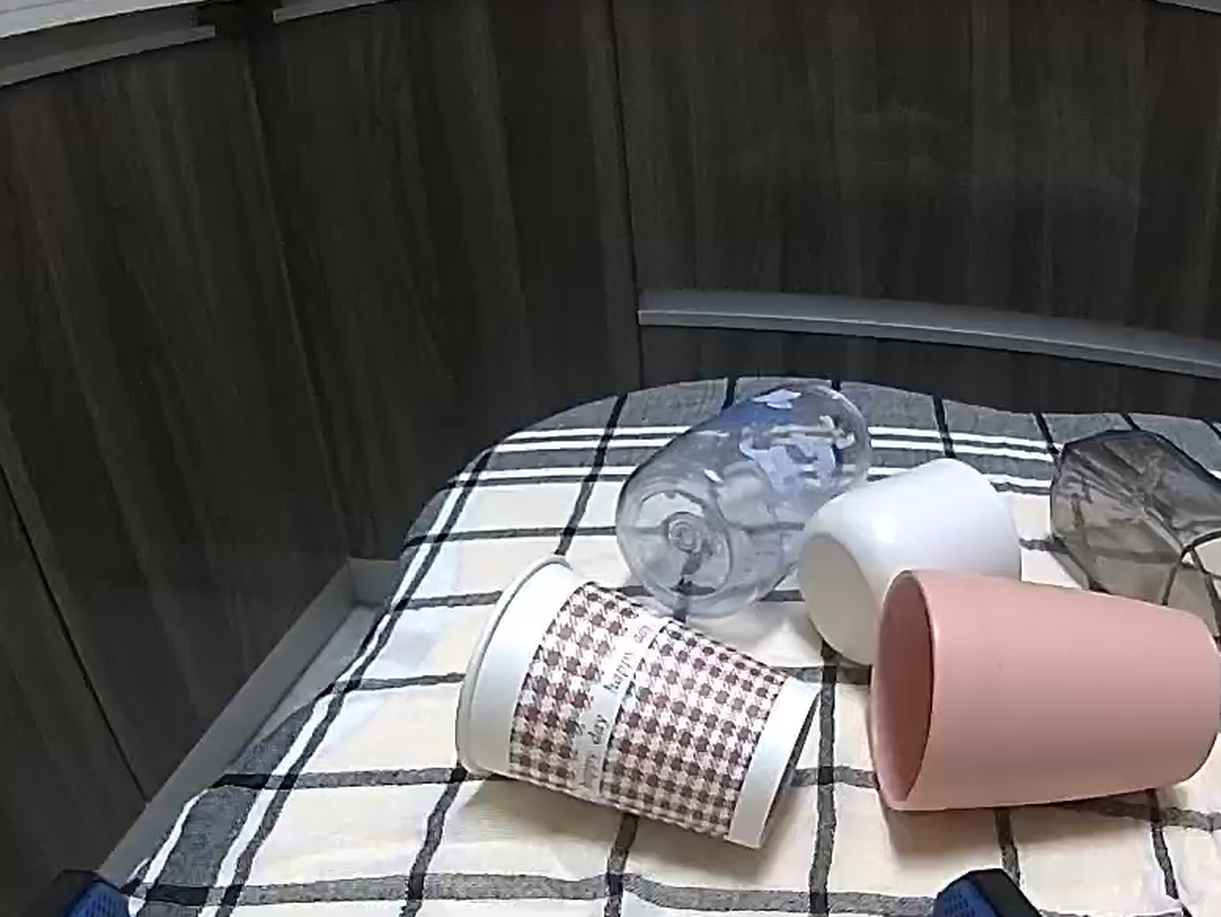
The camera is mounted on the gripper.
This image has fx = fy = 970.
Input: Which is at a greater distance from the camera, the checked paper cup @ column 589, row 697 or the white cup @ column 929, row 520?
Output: the white cup
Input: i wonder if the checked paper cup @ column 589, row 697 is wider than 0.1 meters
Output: no
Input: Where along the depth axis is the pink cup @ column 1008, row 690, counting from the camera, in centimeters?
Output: 24.5 centimeters
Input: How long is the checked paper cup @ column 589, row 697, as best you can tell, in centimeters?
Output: 9.4 centimeters
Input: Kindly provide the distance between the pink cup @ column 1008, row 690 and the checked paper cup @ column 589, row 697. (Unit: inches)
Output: 4.7 inches
